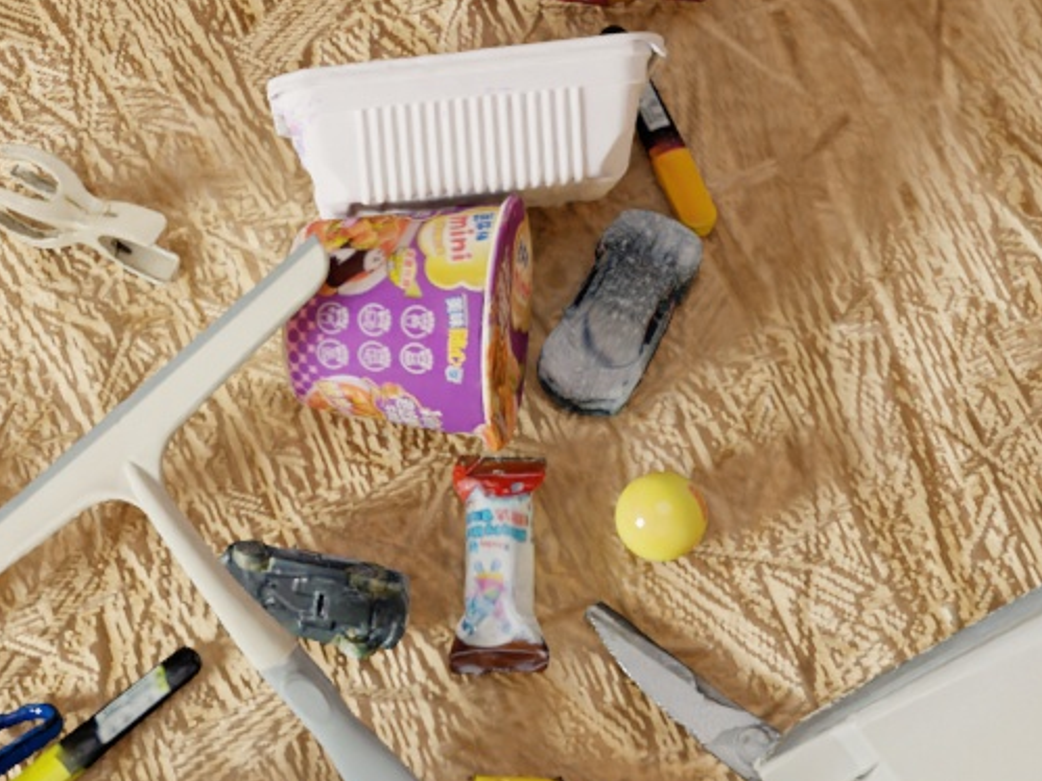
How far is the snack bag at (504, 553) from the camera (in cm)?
86.2
